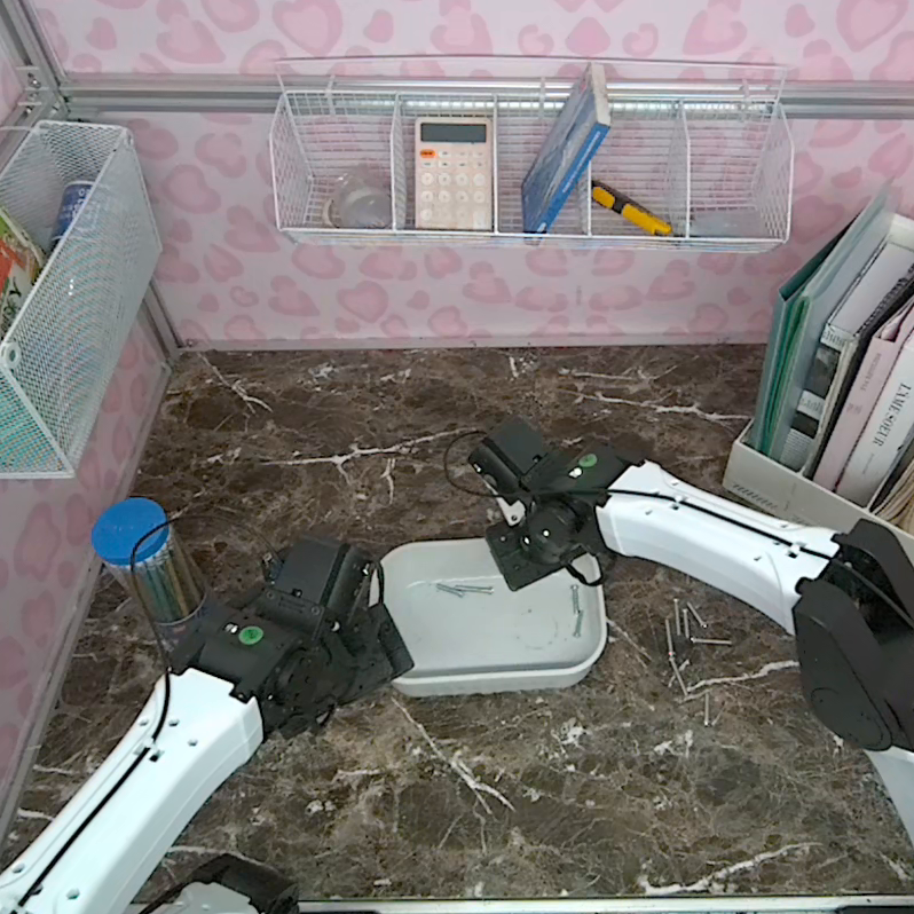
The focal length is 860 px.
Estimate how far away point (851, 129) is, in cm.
102.8
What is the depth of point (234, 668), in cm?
54.6
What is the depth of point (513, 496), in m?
0.762
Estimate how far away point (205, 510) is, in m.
1.061
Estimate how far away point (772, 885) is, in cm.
78.8
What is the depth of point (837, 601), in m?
0.532
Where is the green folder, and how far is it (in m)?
(804, 299), 0.829 m
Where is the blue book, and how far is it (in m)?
(574, 140), 0.895 m
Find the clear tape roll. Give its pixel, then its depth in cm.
(360, 204), 96.6 cm
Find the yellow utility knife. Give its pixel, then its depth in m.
(637, 212), 0.994 m
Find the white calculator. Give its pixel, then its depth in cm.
(451, 155), 97.0 cm
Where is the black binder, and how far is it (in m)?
(827, 388), 0.889 m
